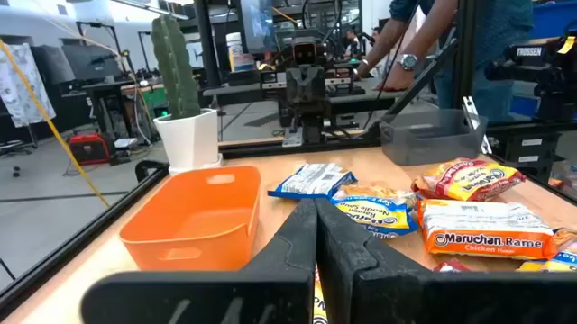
Which side of centre, right or left, is the only one the part of the orange bin near (183,241) is present in?
Answer: Left.
Starting at the middle of the photo, does the path to the orange bin near (183,241) head towards or away from the right border?
Answer: Away from.
